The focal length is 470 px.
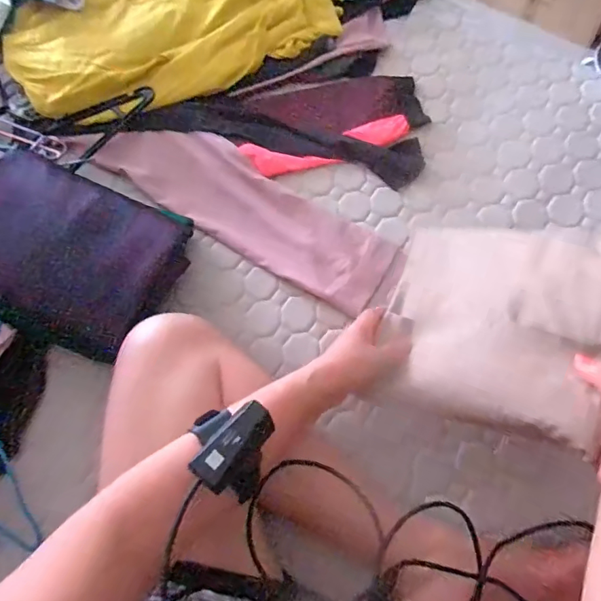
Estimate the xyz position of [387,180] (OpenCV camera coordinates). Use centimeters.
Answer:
(13.0, -18.1, 70.1)

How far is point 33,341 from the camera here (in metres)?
0.60

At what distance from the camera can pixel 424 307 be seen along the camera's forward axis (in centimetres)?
52.6

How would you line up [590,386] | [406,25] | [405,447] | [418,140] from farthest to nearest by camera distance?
[406,25], [418,140], [405,447], [590,386]

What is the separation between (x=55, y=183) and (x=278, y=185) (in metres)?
0.30

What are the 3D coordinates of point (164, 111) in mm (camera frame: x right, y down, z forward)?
(-217, -304, 735)

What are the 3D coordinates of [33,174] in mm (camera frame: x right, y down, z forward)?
(-344, -165, 594)

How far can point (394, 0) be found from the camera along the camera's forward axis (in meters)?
0.83

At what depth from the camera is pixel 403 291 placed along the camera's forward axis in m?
0.57

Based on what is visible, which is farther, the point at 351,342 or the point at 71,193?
the point at 71,193

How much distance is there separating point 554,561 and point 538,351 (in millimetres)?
229

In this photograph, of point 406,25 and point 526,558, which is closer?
point 526,558

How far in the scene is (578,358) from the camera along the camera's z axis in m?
0.41

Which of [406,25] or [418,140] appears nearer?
[418,140]

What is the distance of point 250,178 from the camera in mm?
698

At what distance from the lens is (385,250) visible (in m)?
0.65

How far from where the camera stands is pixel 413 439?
574mm

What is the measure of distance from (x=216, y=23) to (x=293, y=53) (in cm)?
13.2

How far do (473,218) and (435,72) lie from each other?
0.29 meters

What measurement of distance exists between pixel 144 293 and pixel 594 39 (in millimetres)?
1731

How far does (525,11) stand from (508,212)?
139.4cm

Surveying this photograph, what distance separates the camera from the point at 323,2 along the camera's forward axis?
776 millimetres

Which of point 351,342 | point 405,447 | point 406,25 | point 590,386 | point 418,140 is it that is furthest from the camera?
point 406,25
